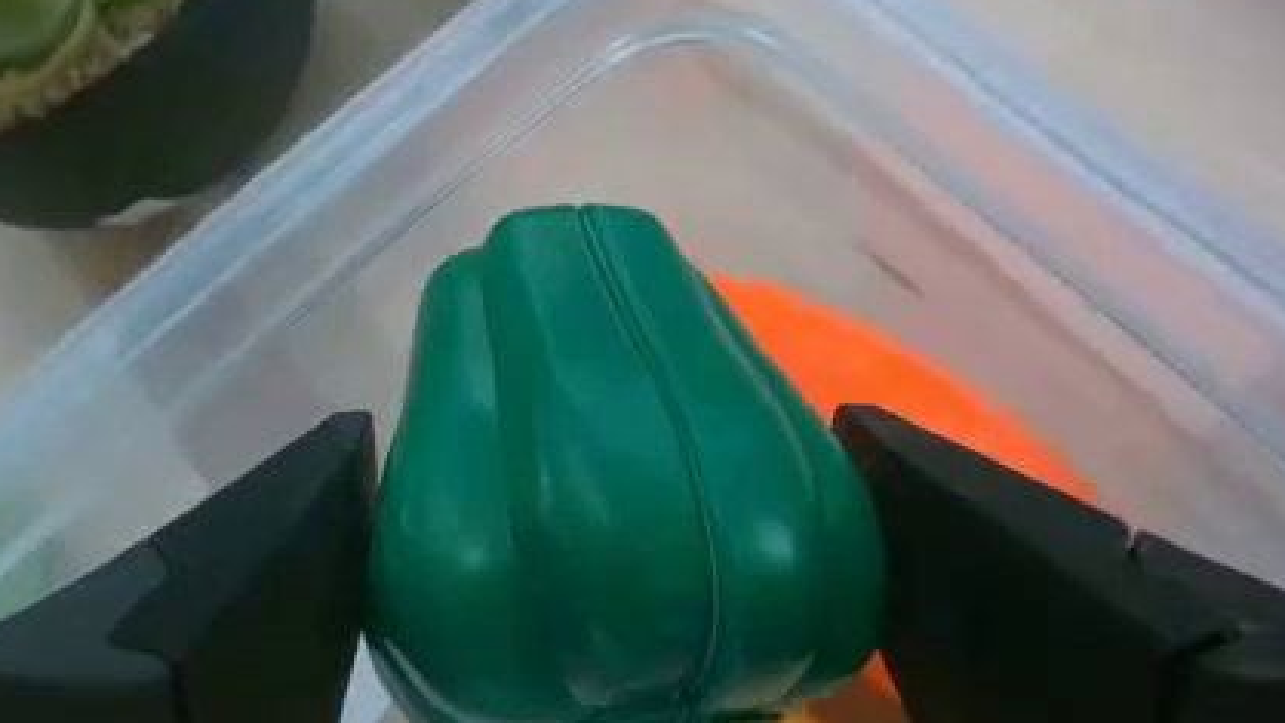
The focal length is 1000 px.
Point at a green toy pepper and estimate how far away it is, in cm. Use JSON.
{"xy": [625, 549], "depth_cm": 7.7}
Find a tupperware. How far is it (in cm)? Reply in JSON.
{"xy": [708, 72], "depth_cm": 19.3}
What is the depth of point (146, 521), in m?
0.183
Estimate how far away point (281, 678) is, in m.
0.077
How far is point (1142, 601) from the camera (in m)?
0.063
